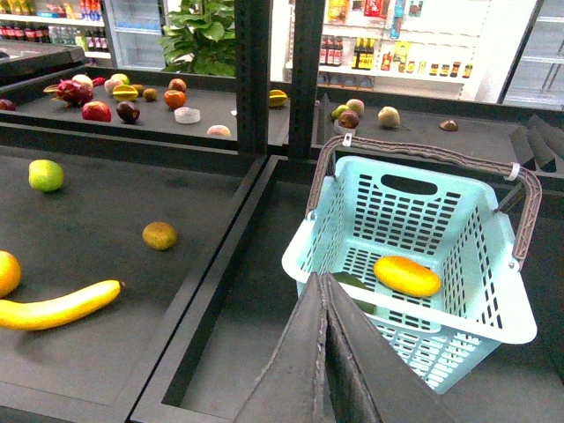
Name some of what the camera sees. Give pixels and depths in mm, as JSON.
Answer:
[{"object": "mango", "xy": [405, 276], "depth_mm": 644}]

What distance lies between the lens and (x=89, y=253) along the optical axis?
2.321 feet

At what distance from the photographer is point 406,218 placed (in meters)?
0.704

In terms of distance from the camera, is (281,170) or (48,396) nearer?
(48,396)

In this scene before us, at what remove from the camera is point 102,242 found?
0.739 m

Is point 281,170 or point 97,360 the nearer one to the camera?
point 97,360

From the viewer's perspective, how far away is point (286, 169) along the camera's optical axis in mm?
981

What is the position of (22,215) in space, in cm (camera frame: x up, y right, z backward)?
(0.2, -60.2, -80.9)

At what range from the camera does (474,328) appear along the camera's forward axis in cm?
36.4

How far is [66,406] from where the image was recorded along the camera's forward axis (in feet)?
1.339

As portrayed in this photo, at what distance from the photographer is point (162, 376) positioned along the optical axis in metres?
0.437

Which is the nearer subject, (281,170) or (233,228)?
(233,228)

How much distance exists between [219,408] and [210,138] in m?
0.786

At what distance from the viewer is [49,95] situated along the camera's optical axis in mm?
1592

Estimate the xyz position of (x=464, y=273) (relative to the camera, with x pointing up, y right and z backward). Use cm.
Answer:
(-9.3, 29.9, -57.1)

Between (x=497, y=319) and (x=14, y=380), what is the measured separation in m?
0.643

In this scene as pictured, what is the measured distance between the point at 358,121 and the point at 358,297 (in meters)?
1.091

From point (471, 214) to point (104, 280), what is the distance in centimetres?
68.2
